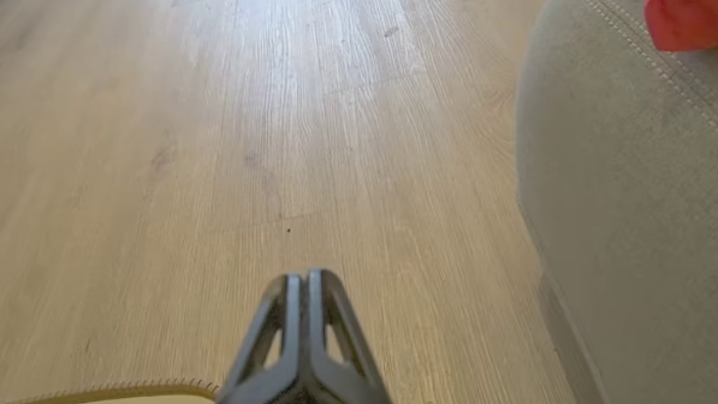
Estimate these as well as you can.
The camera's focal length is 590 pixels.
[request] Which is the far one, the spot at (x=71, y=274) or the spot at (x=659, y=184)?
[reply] The spot at (x=71, y=274).
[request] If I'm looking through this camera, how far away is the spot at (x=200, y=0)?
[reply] 1500 mm.
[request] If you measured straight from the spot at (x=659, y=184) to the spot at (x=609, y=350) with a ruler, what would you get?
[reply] 139 mm.
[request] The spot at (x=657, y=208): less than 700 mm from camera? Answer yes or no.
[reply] Yes.
